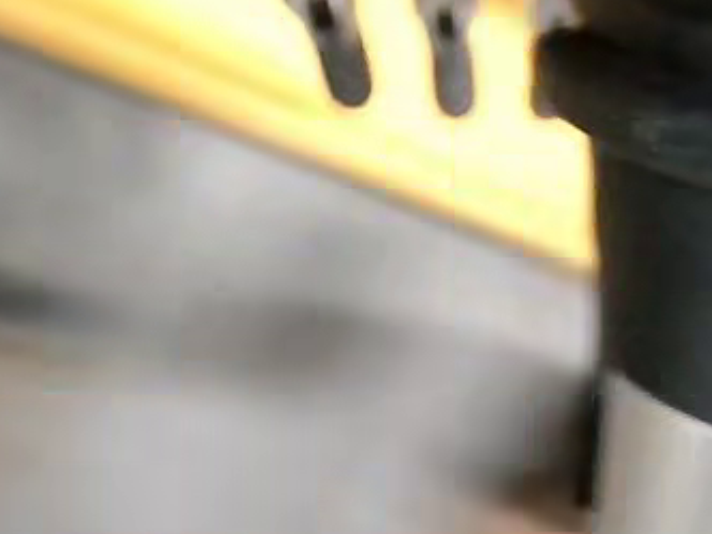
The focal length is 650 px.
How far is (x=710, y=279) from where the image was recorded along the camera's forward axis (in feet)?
0.194

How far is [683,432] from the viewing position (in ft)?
0.232

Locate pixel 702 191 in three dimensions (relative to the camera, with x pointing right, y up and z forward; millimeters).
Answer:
(32, 7, 54)

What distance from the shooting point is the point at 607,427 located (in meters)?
0.083

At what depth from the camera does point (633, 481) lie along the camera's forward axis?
0.078 m

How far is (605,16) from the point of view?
0.056 meters

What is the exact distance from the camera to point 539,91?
0.220ft

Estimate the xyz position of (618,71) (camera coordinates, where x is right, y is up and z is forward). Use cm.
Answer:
(2.4, 1.8, 5.4)

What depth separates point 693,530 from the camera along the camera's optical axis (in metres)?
0.077

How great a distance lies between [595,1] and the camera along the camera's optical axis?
0.057 metres

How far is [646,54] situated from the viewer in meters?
0.053
